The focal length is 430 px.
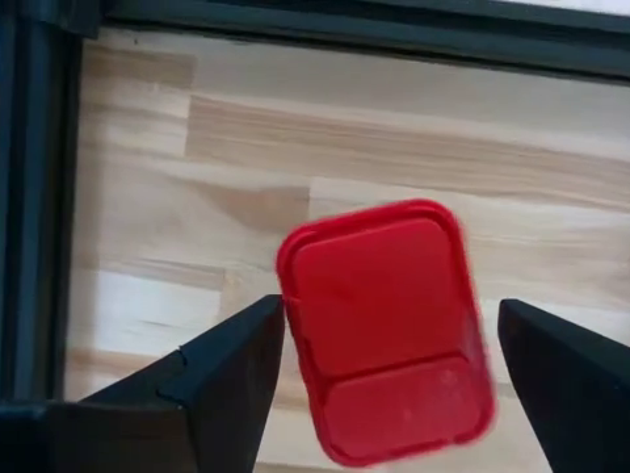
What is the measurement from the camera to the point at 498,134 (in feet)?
0.57

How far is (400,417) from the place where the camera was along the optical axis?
10.6cm

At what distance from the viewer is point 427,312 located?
10.3 centimetres

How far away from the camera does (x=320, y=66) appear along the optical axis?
17.9cm

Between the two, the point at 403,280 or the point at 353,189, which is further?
the point at 353,189

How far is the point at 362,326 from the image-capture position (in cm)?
10.4

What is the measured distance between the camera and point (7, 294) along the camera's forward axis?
7.05 inches

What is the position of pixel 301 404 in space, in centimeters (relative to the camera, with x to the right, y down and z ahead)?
(-0.6, 7.5, 19.2)

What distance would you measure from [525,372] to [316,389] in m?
0.05

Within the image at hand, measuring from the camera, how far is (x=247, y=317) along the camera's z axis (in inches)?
3.66

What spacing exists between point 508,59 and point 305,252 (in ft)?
0.40

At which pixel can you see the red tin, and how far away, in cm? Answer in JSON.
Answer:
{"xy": [382, 327], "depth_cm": 10.4}

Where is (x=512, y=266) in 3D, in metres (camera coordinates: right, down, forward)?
(0.086, 0.013, 0.178)

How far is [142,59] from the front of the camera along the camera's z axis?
186mm

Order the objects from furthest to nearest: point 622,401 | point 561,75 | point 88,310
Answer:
point 88,310, point 561,75, point 622,401

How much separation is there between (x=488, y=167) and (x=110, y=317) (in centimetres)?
17.8

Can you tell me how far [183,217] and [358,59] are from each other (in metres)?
0.10

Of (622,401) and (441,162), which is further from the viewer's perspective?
(441,162)
